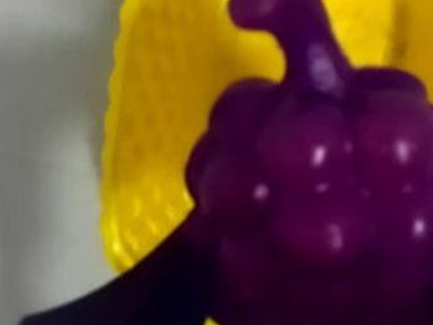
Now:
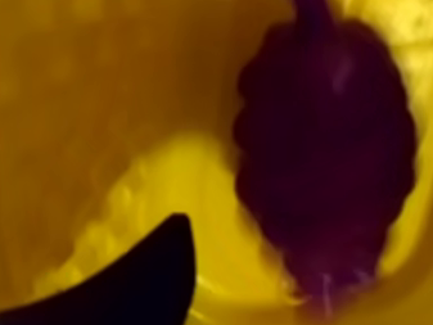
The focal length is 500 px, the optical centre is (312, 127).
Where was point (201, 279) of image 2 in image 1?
hidden
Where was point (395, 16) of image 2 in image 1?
[336, 27]
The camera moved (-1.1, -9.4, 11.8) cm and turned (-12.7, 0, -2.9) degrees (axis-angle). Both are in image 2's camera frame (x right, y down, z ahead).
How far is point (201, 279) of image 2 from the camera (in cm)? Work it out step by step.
Match in image 1: hidden, so can't triangulate
Depth by eye: about 22.6 cm
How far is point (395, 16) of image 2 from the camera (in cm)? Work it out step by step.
Match in image 1: (336, 27)
Lens distortion: small
With the camera's turn undone = (336, 27) rotated by (12.7, 0, 2.9) degrees = (346, -94)
Disparity in y = -94 - 16 = -110 px
Pixels from centre = -94 - 127 = -221 px
Depth = (focal length * move down - pixels from centre * move ahead) / disparity = (500 * (-9.4) - (-221) * 11.8) / (-110) = (-4700 - (-2607.8)) / (-110) = -2092.2 / (-110) = 19.0 cm
